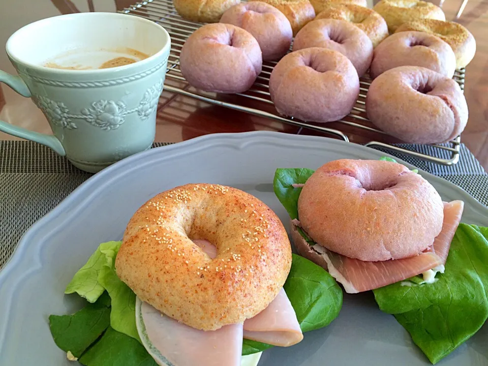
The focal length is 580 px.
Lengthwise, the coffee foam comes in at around 7 cm.
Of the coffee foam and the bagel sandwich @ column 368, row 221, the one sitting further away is the coffee foam.
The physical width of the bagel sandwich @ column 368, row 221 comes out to 10 cm.
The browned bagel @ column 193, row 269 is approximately 9 cm in width.
